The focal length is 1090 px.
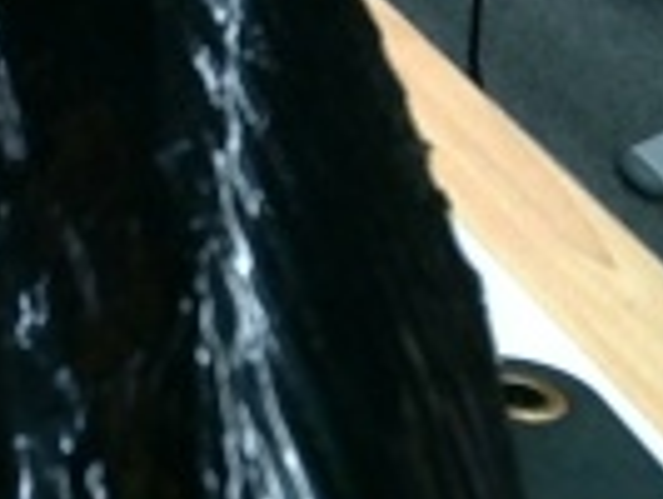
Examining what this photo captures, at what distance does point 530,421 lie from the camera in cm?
8.7

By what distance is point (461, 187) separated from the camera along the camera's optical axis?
392 millimetres

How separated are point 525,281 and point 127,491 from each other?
32.5 centimetres

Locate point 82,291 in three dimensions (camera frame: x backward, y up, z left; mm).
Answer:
(-62, -3, 14)

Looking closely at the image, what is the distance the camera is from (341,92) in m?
0.065

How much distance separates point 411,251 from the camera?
0.064m

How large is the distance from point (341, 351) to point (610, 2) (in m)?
1.726

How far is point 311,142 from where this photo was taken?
0.063 metres

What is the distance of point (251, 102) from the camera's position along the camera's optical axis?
0.202 feet

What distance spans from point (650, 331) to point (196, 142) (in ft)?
1.123

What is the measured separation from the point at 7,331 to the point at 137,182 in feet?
0.040

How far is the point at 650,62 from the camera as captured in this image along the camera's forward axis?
5.378 ft

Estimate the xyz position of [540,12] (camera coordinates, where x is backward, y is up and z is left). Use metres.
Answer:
(-1.628, 0.340, -0.288)

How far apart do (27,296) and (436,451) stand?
25mm

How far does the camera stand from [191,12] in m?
0.063

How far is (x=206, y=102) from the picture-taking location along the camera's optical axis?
6.1cm

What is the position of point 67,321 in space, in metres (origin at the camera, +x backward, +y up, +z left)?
(-0.062, -0.004, 0.015)
